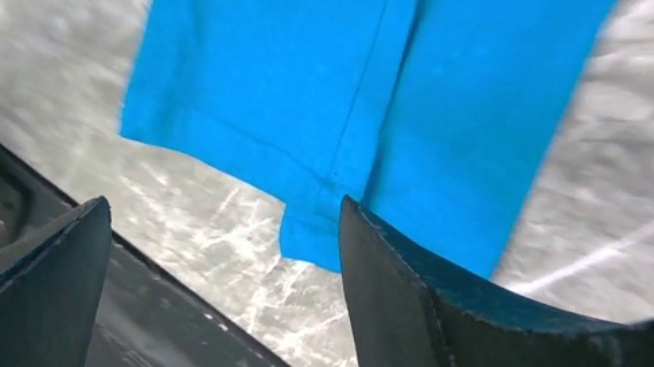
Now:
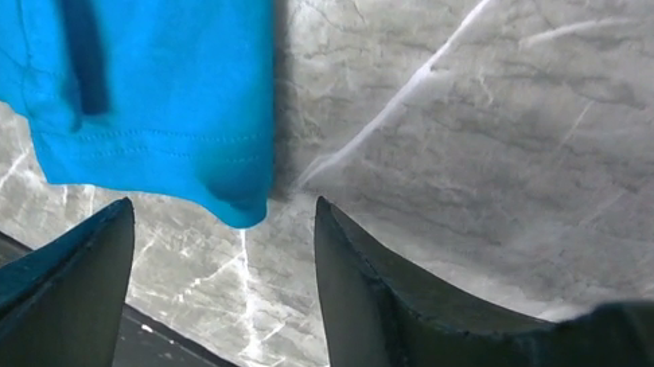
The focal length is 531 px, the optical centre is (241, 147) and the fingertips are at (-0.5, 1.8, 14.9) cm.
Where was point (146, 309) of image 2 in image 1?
out of view
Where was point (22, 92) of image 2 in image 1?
[309, 193]
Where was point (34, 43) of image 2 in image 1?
[342, 166]
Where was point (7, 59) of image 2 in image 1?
[301, 168]
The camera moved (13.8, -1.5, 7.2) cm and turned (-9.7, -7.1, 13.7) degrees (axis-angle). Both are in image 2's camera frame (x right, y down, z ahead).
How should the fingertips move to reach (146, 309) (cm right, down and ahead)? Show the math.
Same point in image 1: out of view, so can't triangulate
Depth: about 23.9 cm
Right of the camera = (x - centre x) * depth / focal length = (146 - 241) * 23.9 / 531 = -4.3 cm
Down from the camera = (y - centre y) * depth / focal length = (309 - 147) * 23.9 / 531 = 7.3 cm
Offset = (right, down, depth) - fingertips = (-4.3, 7.3, 23.9) - (-0.5, 1.8, 14.9) = (-3.8, 5.5, 9.0) cm
Between the fingers? no
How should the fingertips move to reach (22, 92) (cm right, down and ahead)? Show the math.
Same point in image 1: (309, 193)
Lens distortion: small
With the camera's turn undone = (309, 193) rotated by (9.7, 7.1, -13.7) degrees = (375, 78)
Parallax in x = 375 - 22 = 353 px
Pixels from centre = 375 - 241 = 134 px
Depth = (focal length * move right - pixels from centre * move ahead) / parallax = (531 * 13.8 - 134 * 7.2) / 353 = (7327.8 - 964.8) / 353 = 6363 / 353 = 18.0 cm
Right of the camera = (x - centre x) * depth / focal length = (22 - 241) * 18.0 / 531 = -7.4 cm
Down from the camera = (y - centre y) * depth / focal length = (92 - 147) * 18.0 / 531 = -1.9 cm
Offset = (right, down, depth) - fingertips = (-7.4, -1.9, 18.0) - (-0.5, 1.8, 14.9) = (-6.9, -3.7, 3.1) cm
Between the fingers? no
